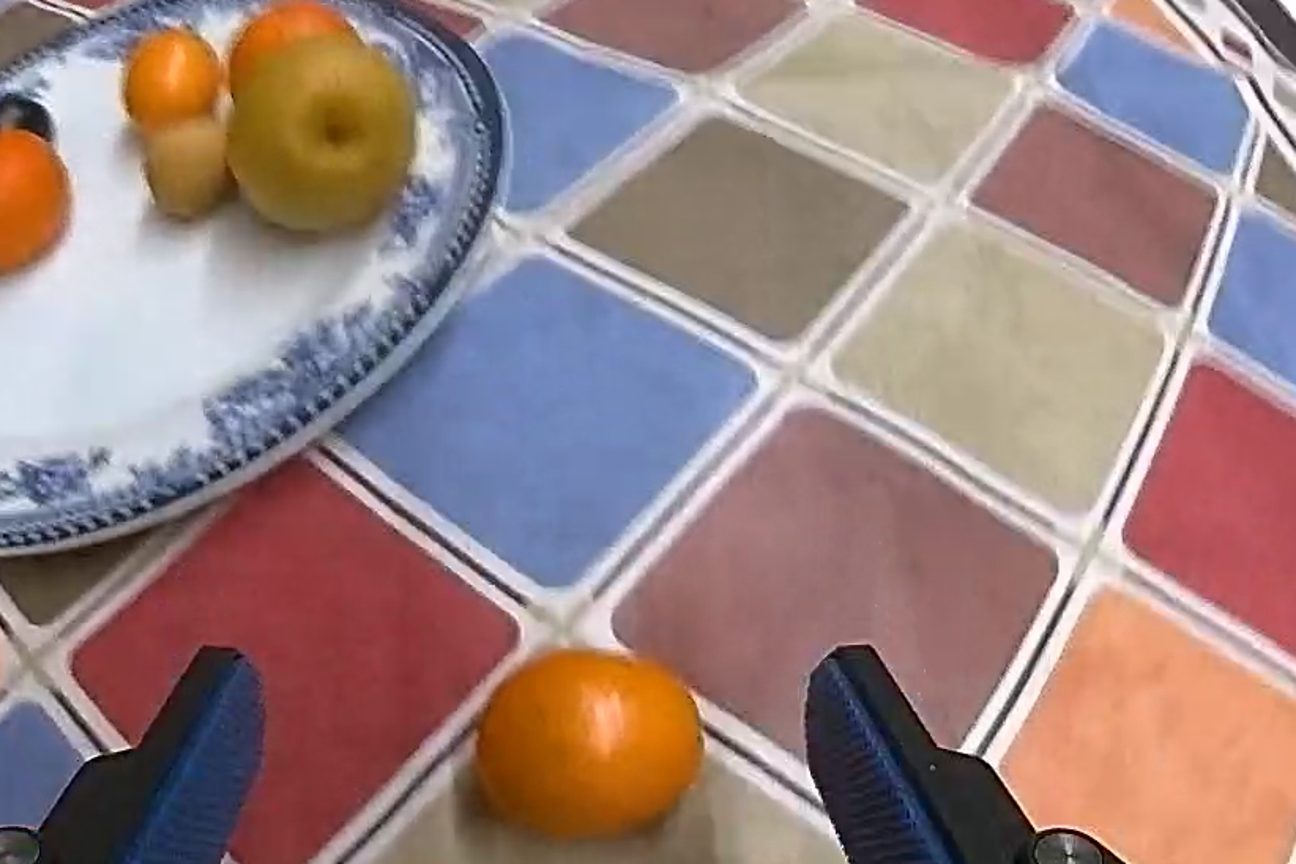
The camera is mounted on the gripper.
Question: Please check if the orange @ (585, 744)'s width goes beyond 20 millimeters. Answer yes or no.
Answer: yes

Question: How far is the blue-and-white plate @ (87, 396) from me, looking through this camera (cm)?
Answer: 21.2 centimeters

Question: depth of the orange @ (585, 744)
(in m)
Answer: 0.135 meters

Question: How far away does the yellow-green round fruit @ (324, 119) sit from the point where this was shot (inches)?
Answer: 8.3 inches

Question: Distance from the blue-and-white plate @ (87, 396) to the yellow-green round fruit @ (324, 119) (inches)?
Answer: 3.4 inches

